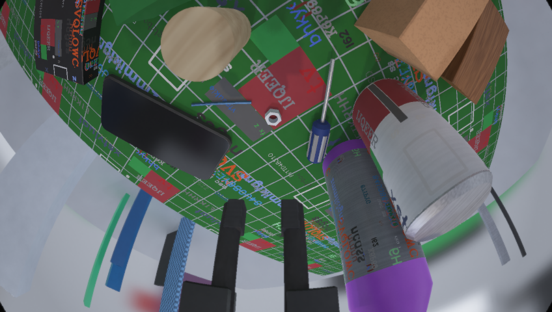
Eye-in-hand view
(1) I'd like to know how much farther the bottle at pixel [373, 236] is than the can at pixel [420, 160] from where the camera is.
Solution: The bottle at pixel [373, 236] is farther by 3.3 cm.
(2) Using depth, how far is the bottle at pixel [373, 236] from the nut at pixel [273, 121]?
Solution: Around 12.6 cm, point to point.
(3) In three-dimensional space, how far apart are the screwdriver at pixel [321, 127] and the phone at pixel [161, 129]?
Solution: About 15.3 cm apart.
(4) Estimate, in the real 3D scene, the distance from the can at pixel [420, 160] to the cylinder at pixel [204, 41].
Solution: I get 12.0 cm.
